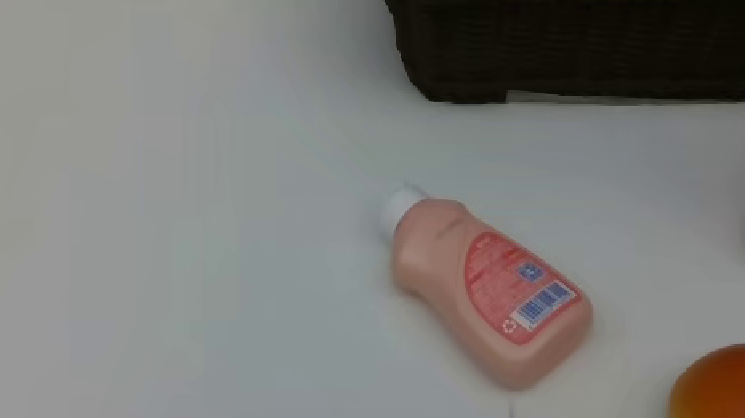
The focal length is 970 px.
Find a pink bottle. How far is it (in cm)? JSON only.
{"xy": [508, 306], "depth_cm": 40.9}
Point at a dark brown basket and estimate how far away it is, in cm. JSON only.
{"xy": [707, 5], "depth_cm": 46.5}
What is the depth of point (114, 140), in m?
0.515
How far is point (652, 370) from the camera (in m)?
0.429
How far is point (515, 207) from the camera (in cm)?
48.7
